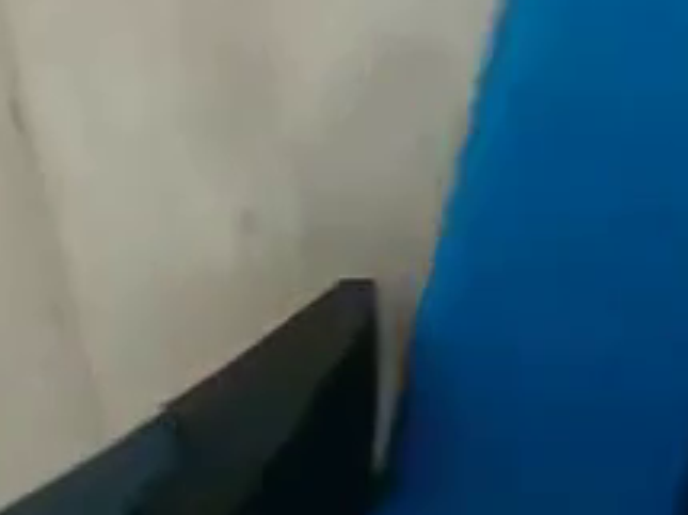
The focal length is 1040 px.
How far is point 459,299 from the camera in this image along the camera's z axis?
0.093 metres

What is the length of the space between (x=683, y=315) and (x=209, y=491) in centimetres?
4.5

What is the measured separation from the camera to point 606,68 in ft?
0.293

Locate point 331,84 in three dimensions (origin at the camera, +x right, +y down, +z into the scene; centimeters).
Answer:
(-0.1, -1.9, 11.1)

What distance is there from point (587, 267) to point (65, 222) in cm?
5.9

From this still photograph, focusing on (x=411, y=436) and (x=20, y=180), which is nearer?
(x=411, y=436)

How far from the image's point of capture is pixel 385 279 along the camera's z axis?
111 millimetres

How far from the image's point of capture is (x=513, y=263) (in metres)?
0.093

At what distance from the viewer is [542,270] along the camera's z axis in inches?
3.63

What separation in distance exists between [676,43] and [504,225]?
22 millimetres

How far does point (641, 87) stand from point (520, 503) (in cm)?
3.9

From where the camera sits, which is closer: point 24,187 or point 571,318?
point 571,318

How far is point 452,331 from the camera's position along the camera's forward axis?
0.308 ft

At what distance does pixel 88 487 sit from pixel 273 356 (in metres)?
0.021

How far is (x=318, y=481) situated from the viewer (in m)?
0.074

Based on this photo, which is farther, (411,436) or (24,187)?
(24,187)

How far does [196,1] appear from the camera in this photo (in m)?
0.114

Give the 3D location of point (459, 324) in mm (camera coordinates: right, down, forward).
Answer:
(11, 6, 94)

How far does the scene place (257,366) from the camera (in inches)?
3.36

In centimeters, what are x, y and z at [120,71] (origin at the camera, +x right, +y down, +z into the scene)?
(-2.4, -2.0, 11.6)
